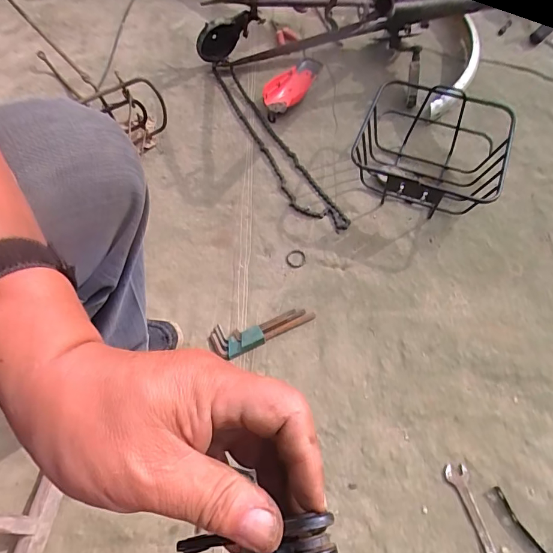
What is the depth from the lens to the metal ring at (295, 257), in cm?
77.2
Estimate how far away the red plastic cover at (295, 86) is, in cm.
95.0
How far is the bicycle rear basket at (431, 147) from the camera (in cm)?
78.0
